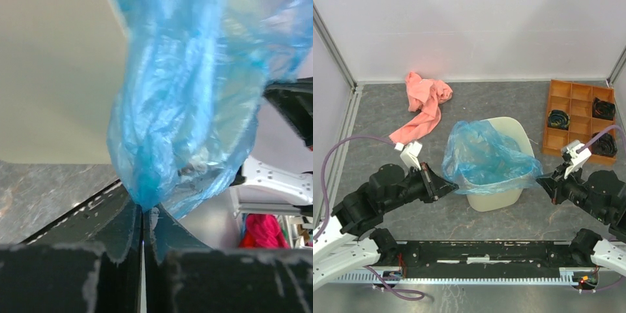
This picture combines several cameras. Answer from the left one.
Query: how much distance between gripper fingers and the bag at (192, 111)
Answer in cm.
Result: 5.1 centimeters, roughly.
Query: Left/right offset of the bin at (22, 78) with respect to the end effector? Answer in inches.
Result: 3.0 inches left, roughly.
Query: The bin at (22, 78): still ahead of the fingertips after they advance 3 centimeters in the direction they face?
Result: yep
